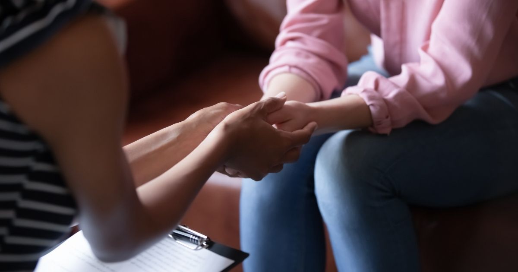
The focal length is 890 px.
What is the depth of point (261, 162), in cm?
170.8
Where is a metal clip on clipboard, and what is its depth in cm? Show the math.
Location: (190, 238)
Edge pixels: (171, 232), (209, 245)
Size in pixels = √((209 − 171)² + (245 − 232)²) = 40 px
Physical size ≈ 7.5 cm
Distance from the camera = focal length × physical size ÷ size in pixels = 890 × 7.5 ÷ 40 = 166.9 cm
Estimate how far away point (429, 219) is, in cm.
183.3
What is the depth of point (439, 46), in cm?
183.4
